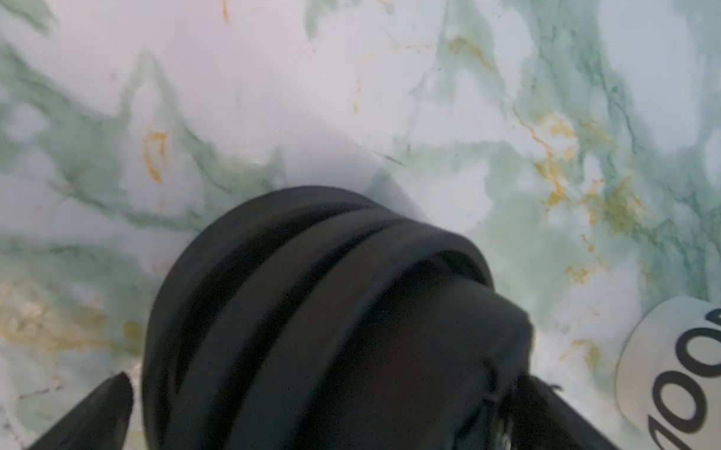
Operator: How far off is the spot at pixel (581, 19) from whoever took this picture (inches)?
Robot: 5.3 inches
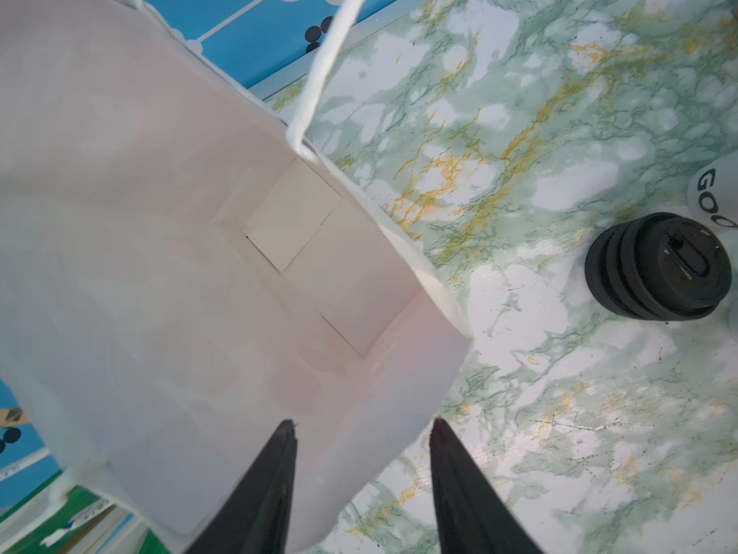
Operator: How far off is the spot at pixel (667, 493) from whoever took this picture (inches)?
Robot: 12.8 inches
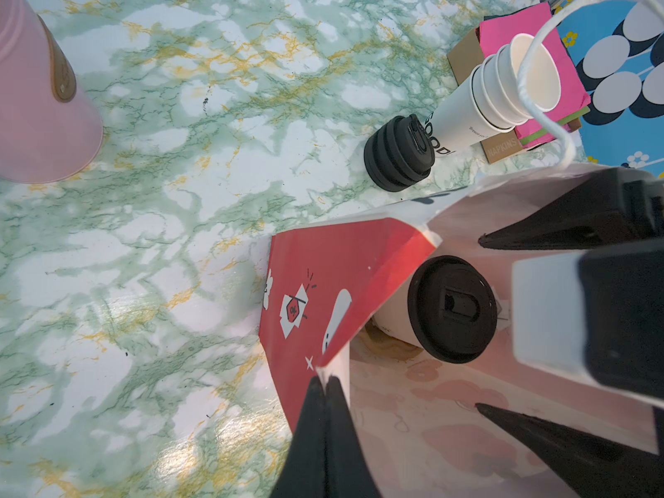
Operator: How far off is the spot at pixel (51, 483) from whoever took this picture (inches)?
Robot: 9.4 inches
